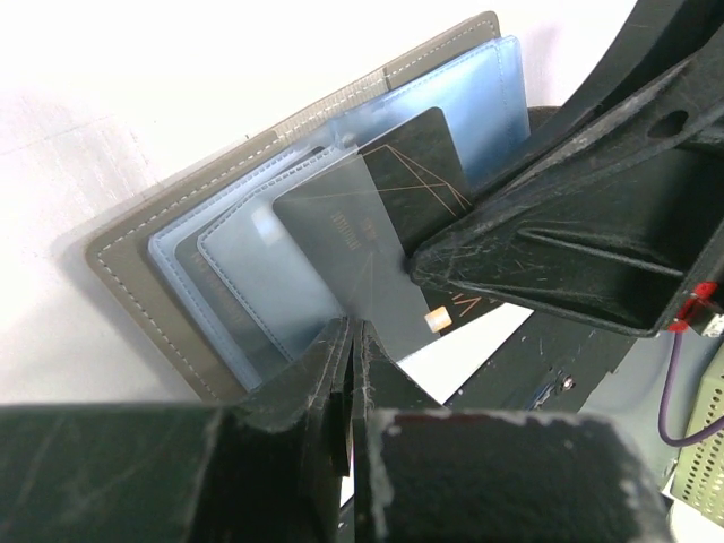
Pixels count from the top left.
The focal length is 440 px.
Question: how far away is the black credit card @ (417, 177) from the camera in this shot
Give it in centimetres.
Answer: around 13.6 centimetres

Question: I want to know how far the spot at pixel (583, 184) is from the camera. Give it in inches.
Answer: around 4.7 inches

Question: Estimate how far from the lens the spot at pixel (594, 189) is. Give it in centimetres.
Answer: around 12.4 centimetres

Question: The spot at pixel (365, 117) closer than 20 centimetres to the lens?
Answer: yes

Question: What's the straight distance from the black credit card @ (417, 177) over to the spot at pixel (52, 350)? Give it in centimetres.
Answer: around 10.8 centimetres

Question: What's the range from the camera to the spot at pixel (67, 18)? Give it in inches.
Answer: around 3.5 inches

